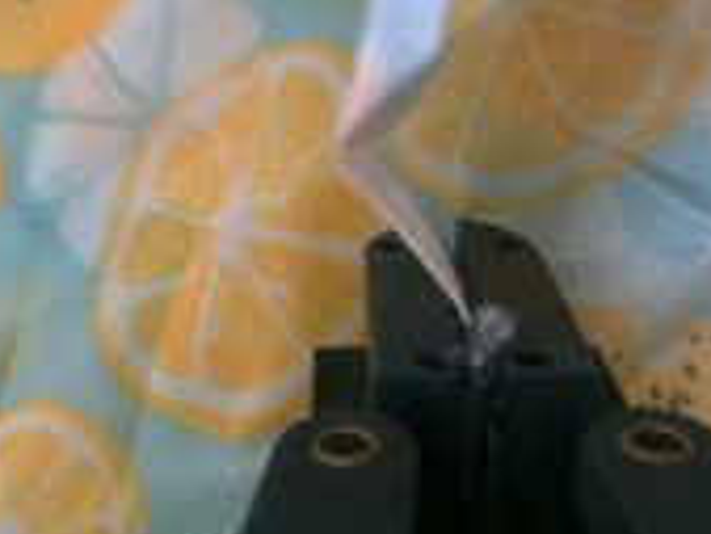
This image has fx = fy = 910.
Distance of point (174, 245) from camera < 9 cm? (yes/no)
no
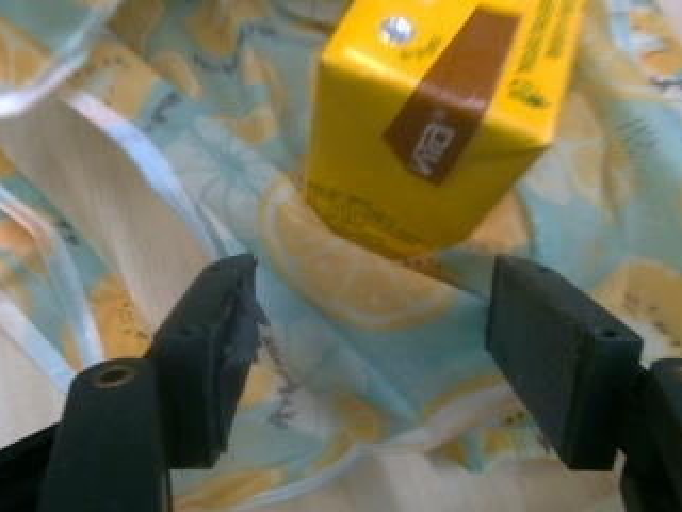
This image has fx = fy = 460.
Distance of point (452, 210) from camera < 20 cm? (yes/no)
yes
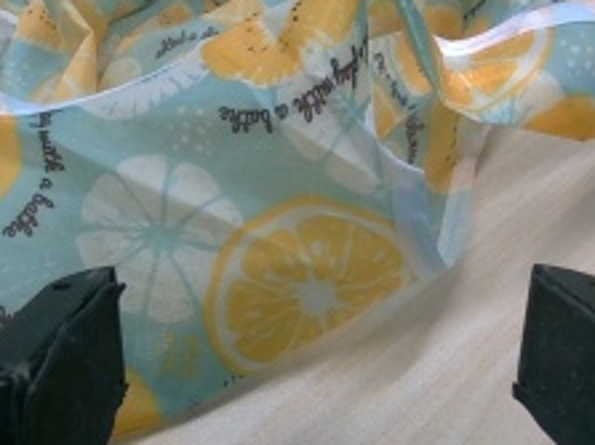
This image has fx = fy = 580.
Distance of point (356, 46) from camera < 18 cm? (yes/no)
yes
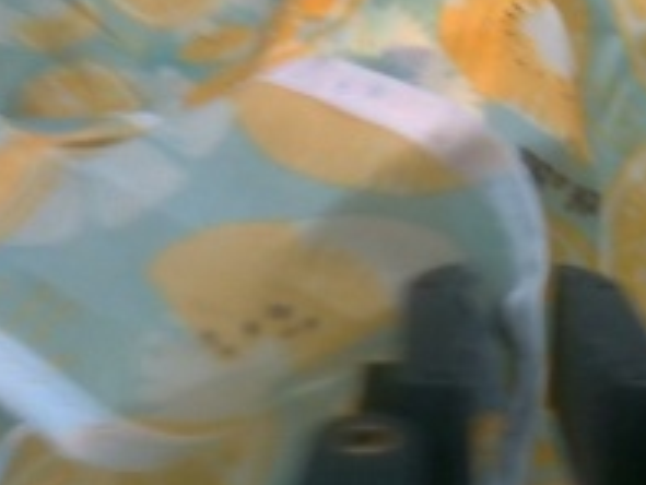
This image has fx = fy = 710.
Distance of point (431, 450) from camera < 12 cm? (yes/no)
yes
